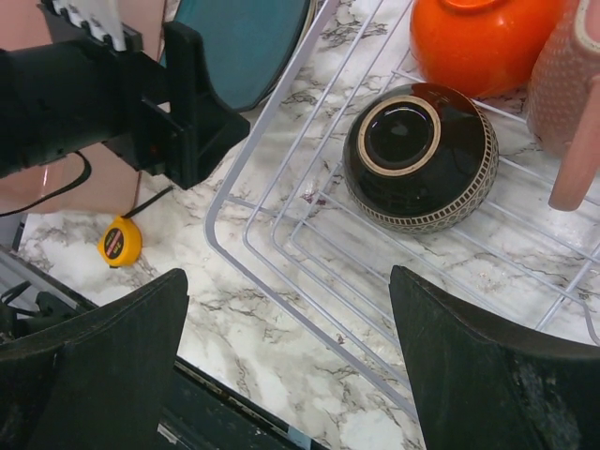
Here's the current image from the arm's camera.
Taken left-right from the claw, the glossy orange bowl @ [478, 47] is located 0.121 m right.
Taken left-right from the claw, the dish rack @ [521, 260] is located 0.167 m right.
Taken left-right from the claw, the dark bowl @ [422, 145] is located 0.080 m right.
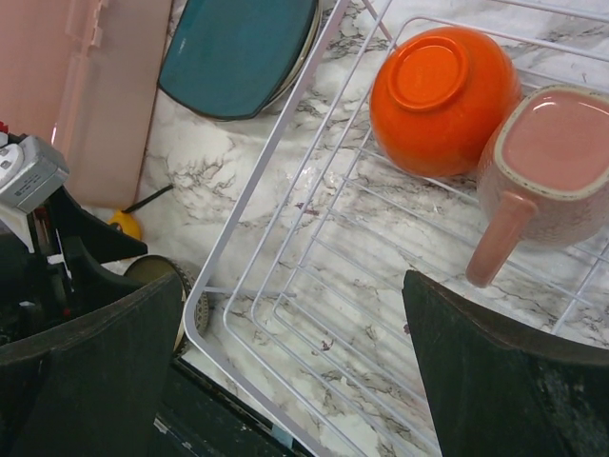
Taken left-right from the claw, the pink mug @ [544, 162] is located 0.113 m right.
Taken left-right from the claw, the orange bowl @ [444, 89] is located 0.095 m right.
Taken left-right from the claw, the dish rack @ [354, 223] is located 0.050 m right.
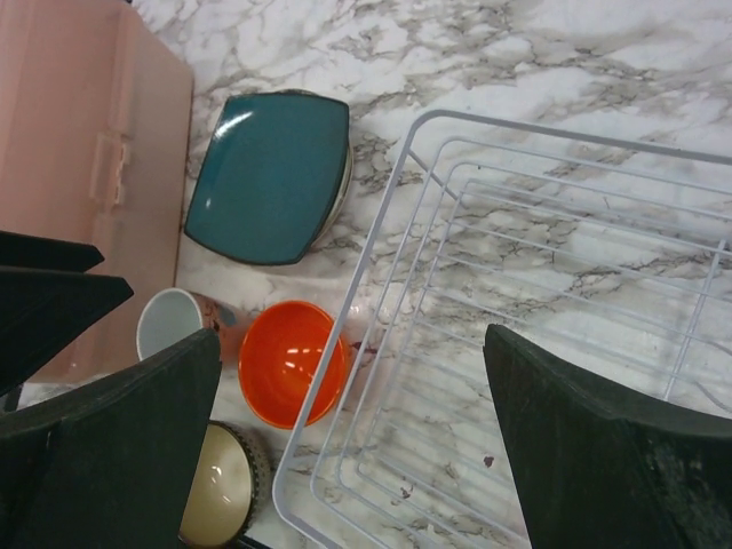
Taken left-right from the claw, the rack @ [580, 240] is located 0.181 m right.
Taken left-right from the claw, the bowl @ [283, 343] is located 0.076 m left.
